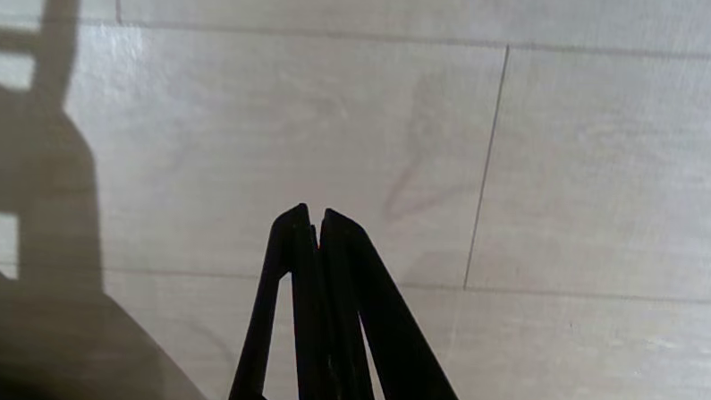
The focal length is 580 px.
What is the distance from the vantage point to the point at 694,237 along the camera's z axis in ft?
1.613

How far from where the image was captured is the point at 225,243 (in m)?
0.457

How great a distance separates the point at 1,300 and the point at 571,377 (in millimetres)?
497

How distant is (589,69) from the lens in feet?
1.475

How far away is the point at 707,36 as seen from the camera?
45.2 cm

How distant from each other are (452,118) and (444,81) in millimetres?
28

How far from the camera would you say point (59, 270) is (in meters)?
0.449

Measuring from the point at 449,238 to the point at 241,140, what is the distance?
0.597 feet

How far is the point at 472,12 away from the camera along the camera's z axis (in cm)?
43.0

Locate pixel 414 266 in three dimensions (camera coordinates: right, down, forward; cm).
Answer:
(4.6, 5.4, 47.7)

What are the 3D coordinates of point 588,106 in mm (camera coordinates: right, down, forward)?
(167, -67, 456)

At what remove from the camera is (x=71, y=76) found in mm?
412

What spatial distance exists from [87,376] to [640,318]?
1.567ft

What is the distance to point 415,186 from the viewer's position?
460 mm

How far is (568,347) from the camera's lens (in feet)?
1.665

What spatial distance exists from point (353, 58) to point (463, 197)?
0.136 meters

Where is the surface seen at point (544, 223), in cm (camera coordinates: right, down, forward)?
(14.5, 2.0, 47.7)

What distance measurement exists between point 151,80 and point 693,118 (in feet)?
1.317
